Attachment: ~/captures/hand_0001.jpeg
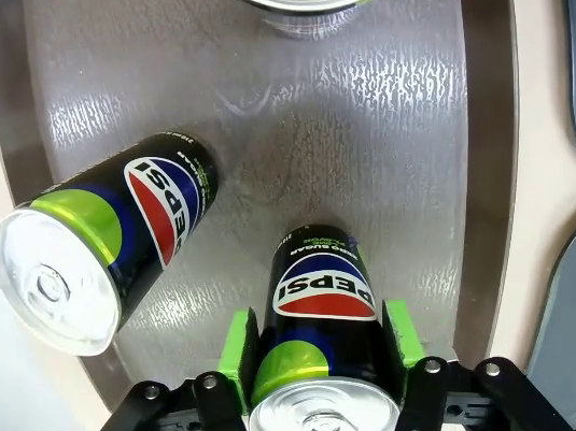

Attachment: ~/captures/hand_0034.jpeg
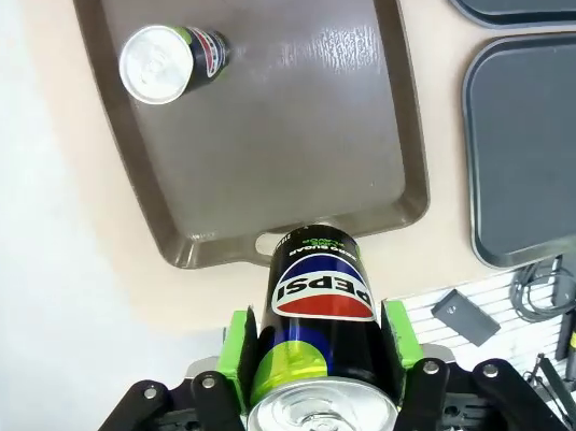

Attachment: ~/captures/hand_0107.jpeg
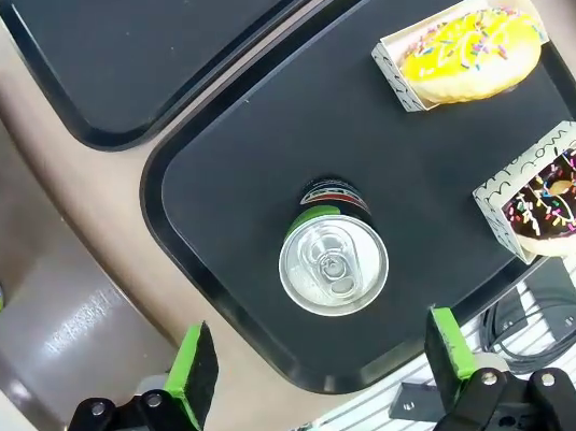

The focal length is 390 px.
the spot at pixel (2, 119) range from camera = 11.8 inches.
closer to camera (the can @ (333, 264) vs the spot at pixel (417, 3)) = The can @ (333, 264).
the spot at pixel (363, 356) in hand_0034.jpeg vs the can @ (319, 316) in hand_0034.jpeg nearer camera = The spot at pixel (363, 356) in hand_0034.jpeg.
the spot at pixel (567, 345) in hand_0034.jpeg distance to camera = 26.6 inches.
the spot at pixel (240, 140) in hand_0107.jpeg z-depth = 11.3 inches.
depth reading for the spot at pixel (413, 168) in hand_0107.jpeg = 11.1 inches.
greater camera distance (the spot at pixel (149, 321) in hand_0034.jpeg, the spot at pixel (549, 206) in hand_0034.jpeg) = The spot at pixel (149, 321) in hand_0034.jpeg.
